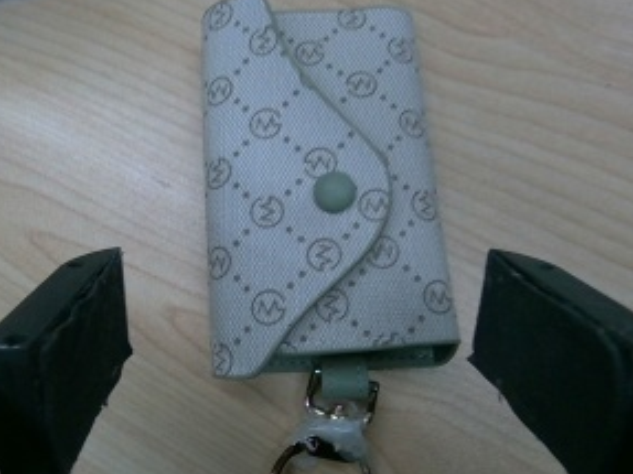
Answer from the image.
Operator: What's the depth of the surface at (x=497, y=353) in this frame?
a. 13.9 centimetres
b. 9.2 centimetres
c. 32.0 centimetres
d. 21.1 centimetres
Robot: b
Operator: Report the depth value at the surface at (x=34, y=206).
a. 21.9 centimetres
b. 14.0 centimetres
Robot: b
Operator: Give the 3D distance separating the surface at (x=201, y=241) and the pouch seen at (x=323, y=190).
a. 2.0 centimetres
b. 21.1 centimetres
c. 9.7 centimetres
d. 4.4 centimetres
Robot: d
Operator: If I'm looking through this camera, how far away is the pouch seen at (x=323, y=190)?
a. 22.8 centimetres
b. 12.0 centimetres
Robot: b
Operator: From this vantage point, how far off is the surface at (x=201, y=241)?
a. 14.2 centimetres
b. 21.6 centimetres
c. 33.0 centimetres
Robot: a
